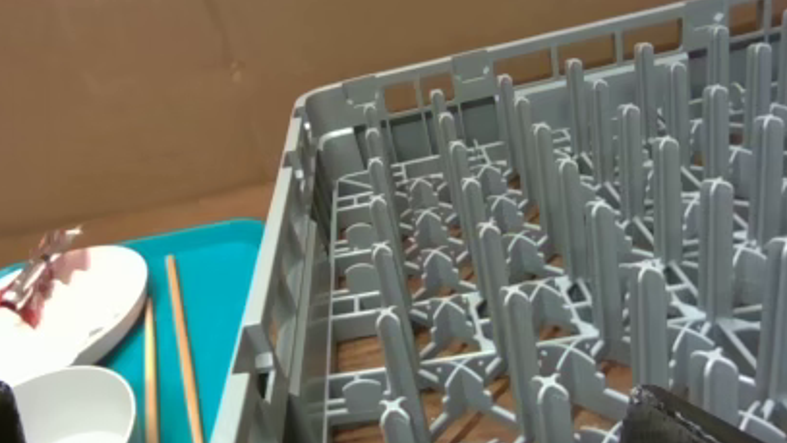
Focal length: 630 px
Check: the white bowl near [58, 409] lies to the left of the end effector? Yes
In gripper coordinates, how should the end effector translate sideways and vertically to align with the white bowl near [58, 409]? Left 0.151 m, down 0.197 m
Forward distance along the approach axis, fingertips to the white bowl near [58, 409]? Around 0.203 m
